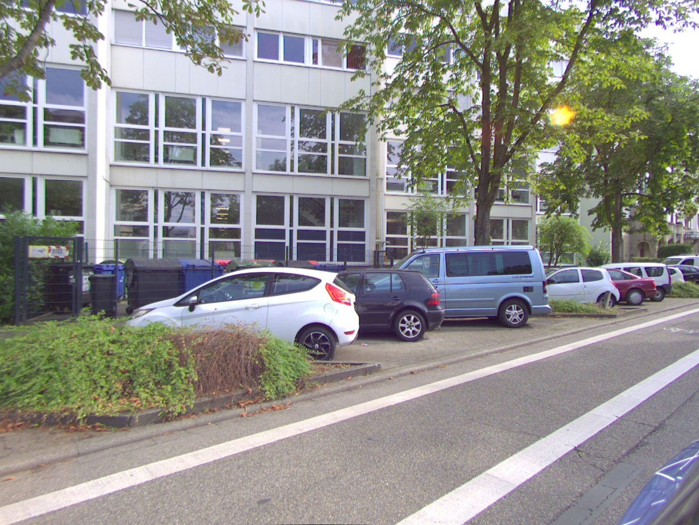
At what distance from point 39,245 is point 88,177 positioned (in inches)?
193

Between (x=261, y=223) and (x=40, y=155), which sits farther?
(x=261, y=223)

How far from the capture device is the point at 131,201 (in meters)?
20.6

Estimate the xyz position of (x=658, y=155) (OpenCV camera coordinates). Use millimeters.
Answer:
(14660, -4914, 21630)

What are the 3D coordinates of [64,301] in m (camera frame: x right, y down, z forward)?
(-7.50, 0.98, 10.95)

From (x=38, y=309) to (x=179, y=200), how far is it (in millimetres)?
10798

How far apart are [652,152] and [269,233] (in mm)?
17383

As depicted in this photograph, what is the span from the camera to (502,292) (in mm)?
10805

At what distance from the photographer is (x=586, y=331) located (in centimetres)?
1002

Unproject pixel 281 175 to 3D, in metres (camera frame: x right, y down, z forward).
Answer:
(-2.90, -3.54, 18.14)

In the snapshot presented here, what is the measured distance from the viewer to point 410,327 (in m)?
8.71

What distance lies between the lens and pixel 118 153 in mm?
17604

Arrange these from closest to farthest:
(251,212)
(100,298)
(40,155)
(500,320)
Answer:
(100,298) → (500,320) → (40,155) → (251,212)

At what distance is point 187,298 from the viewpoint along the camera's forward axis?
6.58 meters

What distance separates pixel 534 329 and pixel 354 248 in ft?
33.3

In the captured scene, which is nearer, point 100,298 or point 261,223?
point 100,298

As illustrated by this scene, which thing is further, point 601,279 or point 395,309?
point 601,279

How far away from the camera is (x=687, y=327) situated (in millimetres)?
11052

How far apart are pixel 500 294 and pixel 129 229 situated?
624 inches

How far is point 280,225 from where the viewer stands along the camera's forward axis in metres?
18.3

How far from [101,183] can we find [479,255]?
43.1ft

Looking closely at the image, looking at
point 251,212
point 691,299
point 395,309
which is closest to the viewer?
point 395,309

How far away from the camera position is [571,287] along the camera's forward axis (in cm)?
1546
